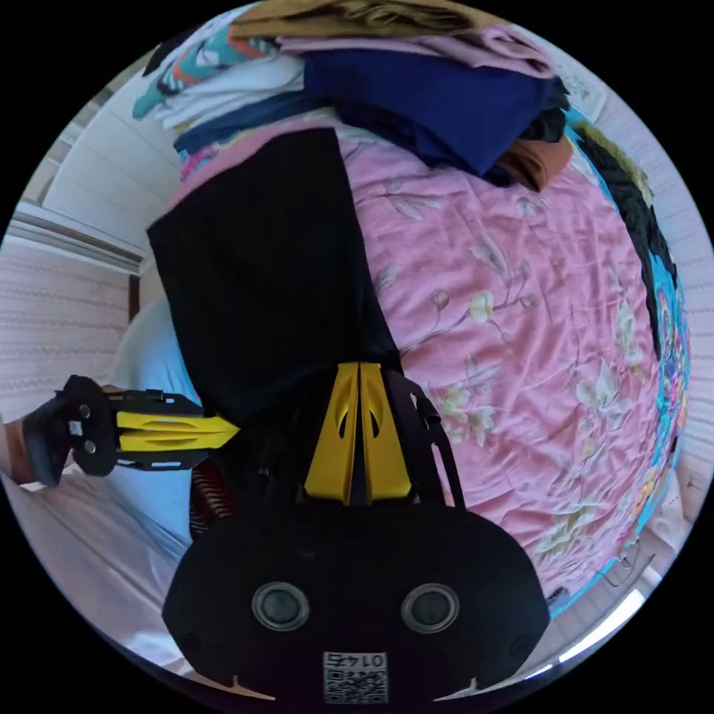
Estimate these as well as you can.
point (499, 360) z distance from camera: 0.201 m
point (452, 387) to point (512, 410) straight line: 0.090 m
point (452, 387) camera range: 0.205 m
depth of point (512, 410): 0.204 m
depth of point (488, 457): 0.206 m
